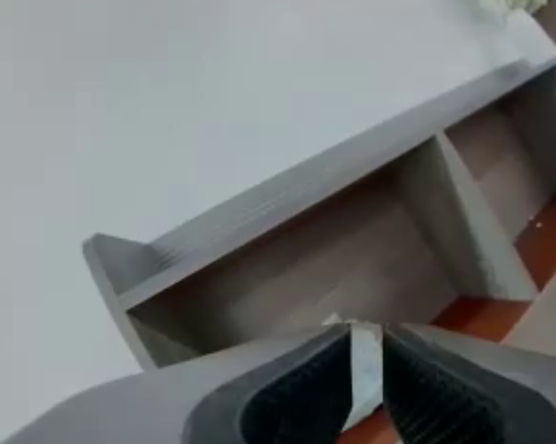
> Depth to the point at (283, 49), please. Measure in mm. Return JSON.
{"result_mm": 384}
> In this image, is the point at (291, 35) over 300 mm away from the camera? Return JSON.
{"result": true}
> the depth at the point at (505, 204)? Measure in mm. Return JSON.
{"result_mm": 375}
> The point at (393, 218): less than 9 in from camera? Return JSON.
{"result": false}
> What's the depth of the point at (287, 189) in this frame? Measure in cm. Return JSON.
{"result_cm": 35.5}
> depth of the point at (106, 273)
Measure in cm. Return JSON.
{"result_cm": 20.7}
